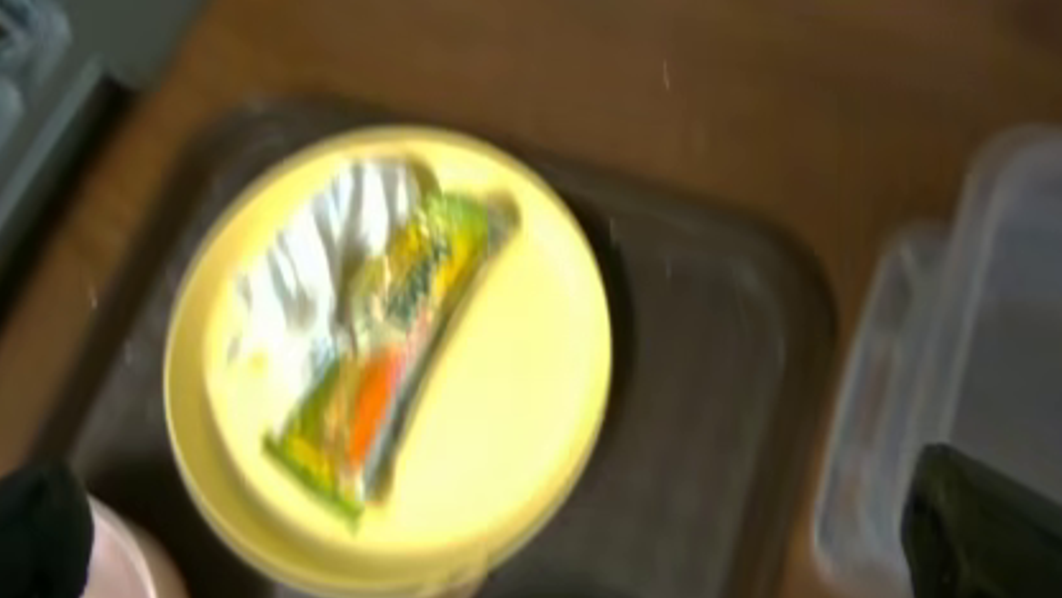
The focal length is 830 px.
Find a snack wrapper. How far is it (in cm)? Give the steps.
Position in the image: (330, 445)
Endpoints: (312, 489), (467, 198)
Span in pixels = sqrt((467 - 312)^2 + (489 - 198)^2) = 330 px
True span: about 13.5 cm
Distance = focal length * true span / span in pixels = 830 * 13.5 / 330 = 34.0 cm
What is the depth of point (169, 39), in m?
0.431
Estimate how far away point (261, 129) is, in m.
0.404
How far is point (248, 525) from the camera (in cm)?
32.9
